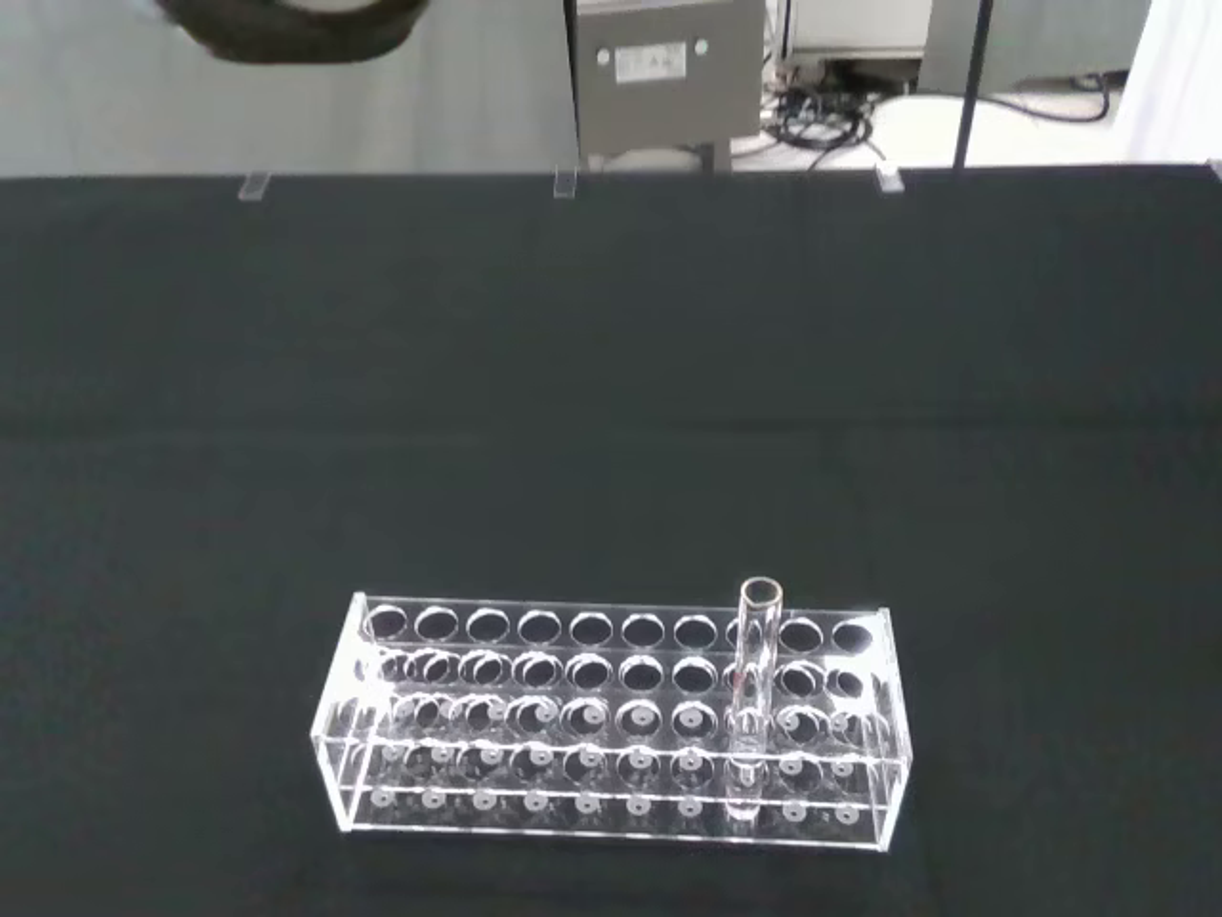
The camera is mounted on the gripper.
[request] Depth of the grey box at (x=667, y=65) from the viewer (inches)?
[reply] 75 in
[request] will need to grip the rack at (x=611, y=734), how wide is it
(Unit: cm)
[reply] 10 cm
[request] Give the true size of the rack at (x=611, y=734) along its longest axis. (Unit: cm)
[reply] 25 cm
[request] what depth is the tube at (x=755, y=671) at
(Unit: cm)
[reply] 47 cm
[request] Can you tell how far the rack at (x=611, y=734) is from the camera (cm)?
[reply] 51 cm
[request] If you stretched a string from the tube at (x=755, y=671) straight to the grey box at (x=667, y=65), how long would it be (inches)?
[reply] 63 in
